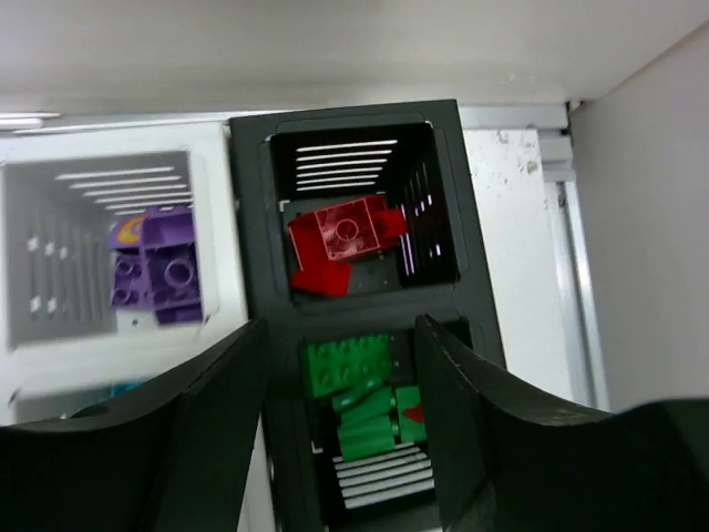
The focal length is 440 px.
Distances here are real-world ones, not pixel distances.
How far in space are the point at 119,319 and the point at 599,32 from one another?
0.36 m

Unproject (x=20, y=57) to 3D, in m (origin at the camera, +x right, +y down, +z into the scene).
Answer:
(-0.209, -0.132, 0.269)

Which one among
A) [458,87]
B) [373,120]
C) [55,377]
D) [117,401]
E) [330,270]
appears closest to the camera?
[117,401]

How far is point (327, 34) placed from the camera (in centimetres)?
27.2

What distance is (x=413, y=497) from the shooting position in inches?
7.50

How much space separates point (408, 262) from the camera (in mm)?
268

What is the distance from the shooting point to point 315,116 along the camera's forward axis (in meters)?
0.20

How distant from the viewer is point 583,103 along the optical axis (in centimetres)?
39.2

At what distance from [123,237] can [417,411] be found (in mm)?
195

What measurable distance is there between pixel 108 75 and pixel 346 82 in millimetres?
165

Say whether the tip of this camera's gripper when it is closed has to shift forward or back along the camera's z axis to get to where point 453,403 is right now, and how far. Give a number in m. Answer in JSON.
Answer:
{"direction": "back", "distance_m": 0.059}

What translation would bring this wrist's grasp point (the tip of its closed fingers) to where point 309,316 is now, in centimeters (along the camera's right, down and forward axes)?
(-1.5, 0.1, 3.5)

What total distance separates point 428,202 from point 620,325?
0.24 m

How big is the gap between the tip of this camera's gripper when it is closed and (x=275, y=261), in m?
0.05

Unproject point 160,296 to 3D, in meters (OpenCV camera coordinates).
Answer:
(-0.098, 0.014, 0.217)

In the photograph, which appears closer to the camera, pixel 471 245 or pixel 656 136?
pixel 471 245

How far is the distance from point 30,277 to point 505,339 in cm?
29.6

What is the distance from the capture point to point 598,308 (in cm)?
37.1

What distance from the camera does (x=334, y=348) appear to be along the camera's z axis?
0.25 metres

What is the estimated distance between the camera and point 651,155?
0.33 m

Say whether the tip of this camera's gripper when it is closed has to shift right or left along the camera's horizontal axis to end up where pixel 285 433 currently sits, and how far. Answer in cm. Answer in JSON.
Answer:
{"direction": "left", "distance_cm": 2.4}

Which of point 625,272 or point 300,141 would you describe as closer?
point 300,141

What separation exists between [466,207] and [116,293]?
7.94 inches

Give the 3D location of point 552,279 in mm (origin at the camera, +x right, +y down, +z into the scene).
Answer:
(154, 8, 344)

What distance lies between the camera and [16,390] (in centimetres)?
16.4

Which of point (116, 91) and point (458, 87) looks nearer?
point (116, 91)

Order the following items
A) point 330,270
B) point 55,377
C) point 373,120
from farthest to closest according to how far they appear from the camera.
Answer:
point 330,270 > point 373,120 > point 55,377
